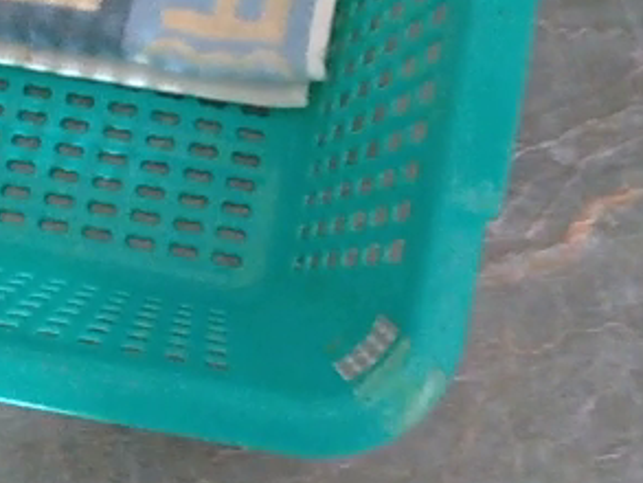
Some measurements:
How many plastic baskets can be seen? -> One
What's the camera's distance to the spot at column 578, row 422? Don't use digits. -> three hundred fourteen millimetres
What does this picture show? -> A corner of a teal plastic basket with slotted holes, holding a folded blue and tan patterned cloth, on a grey marbled surface.
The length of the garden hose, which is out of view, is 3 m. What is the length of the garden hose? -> The garden hose is 3 m long.
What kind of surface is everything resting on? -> A grey, marbled stone-like surface
